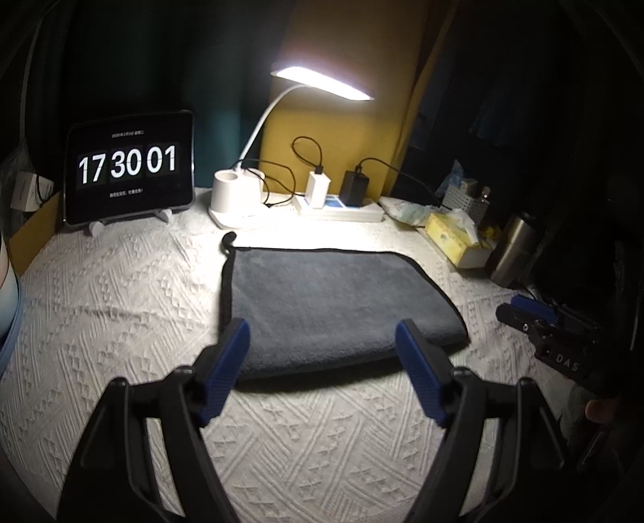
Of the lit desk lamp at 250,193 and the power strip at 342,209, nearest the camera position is the lit desk lamp.
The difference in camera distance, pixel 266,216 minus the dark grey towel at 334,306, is 14 cm.
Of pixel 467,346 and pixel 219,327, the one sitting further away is pixel 467,346.
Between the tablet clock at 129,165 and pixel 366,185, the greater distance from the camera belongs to pixel 366,185.
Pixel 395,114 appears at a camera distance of 41 cm.
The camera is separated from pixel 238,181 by 37 cm.
